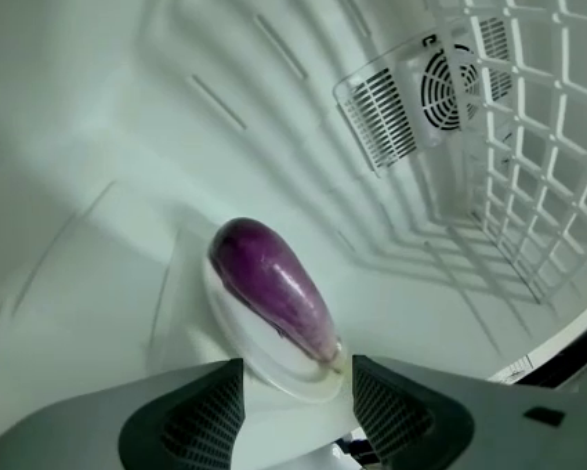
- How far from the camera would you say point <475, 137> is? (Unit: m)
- around 0.157 metres
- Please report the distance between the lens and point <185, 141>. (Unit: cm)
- around 15.0 centimetres
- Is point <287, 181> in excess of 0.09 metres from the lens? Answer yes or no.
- yes
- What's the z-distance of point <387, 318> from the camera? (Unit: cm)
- around 24.8 centimetres
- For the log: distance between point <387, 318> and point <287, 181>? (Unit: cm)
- around 21.3 centimetres
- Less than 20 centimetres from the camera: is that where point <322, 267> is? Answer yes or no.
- no
